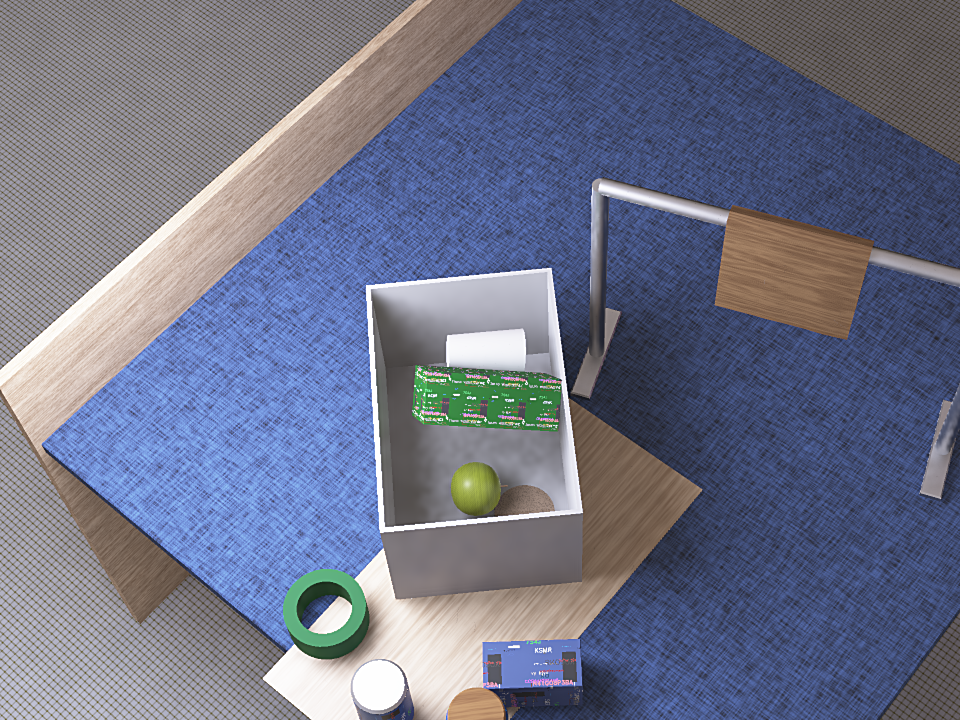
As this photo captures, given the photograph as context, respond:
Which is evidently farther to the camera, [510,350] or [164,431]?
[164,431]

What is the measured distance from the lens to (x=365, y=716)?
2.106 metres

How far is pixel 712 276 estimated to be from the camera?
2.530m

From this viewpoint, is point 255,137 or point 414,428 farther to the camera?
point 255,137

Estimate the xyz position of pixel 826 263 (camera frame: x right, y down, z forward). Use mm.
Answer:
(434, -121, 2054)

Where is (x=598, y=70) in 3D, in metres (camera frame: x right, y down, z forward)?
(0.199, -0.487, 2.754)

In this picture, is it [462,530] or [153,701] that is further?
[153,701]

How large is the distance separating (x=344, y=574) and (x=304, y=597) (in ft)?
0.210

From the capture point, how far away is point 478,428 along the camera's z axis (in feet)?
7.896

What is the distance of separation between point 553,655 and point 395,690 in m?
0.214

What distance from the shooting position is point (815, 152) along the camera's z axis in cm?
264.4

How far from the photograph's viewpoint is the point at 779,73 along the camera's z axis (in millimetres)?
2732

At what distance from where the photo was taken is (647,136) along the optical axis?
2677 millimetres

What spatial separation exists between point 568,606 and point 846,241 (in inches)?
24.94

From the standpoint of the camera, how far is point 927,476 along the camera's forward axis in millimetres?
2324

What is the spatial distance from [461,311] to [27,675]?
120.2cm

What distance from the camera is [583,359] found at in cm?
245.2
